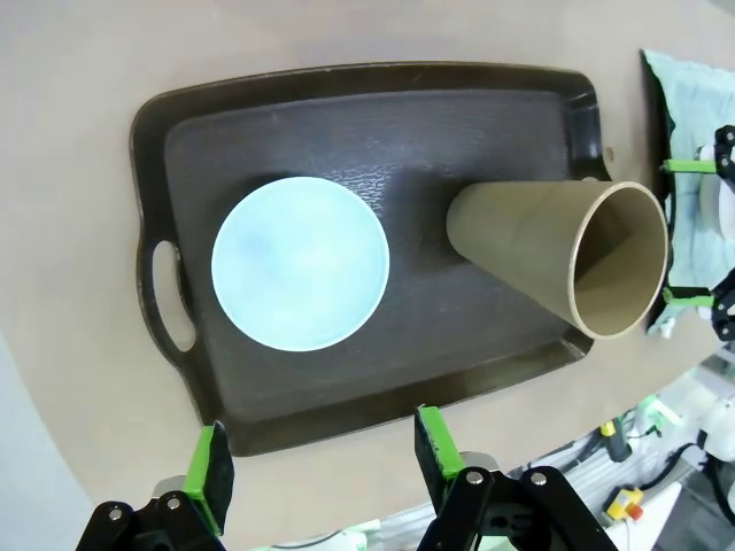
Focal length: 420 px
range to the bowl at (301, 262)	26.9 centimetres
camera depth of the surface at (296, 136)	28.8 centimetres
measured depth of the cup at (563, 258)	18.4 centimetres
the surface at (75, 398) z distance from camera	30.1 centimetres
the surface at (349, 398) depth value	36.1 centimetres
